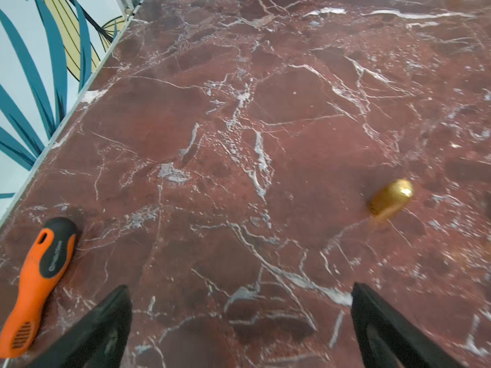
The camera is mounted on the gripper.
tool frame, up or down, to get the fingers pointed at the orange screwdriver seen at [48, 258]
Down.
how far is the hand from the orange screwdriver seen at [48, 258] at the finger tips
0.156 m.
